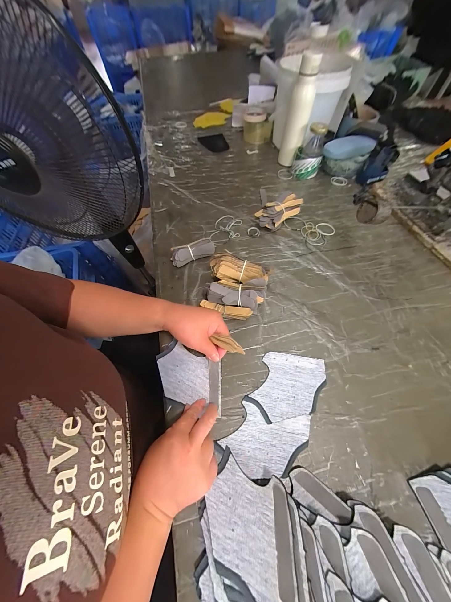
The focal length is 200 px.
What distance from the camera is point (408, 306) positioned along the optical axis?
412mm

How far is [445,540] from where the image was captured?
24.1 cm

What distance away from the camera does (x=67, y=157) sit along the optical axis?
13.93 inches

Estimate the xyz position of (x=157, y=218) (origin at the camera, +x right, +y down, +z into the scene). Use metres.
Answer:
(-0.183, -0.222, 0.551)

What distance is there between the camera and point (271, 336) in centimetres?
38.5

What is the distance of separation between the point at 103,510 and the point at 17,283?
0.28 m

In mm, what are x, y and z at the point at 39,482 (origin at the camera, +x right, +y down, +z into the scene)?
(-145, 141, 158)

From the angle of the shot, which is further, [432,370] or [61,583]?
[432,370]

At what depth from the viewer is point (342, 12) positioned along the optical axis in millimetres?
1417

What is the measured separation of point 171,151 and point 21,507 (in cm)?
89.0

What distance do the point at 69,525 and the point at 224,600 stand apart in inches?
7.48

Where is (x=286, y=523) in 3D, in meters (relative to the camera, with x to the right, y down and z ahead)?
(0.068, 0.245, 0.224)

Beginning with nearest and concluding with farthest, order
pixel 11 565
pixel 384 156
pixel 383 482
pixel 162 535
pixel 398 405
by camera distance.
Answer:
pixel 11 565
pixel 162 535
pixel 383 482
pixel 398 405
pixel 384 156

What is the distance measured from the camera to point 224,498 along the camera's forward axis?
257 millimetres

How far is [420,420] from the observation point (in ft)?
1.02

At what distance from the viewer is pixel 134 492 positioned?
0.752 feet

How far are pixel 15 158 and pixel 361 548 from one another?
26.60 inches

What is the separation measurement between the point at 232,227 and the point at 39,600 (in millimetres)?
578

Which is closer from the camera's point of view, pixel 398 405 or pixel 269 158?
pixel 398 405

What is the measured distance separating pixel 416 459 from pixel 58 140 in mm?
737

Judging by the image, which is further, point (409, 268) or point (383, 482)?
point (409, 268)

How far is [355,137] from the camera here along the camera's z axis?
60.1 centimetres

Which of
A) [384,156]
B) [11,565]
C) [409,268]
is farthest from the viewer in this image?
[384,156]
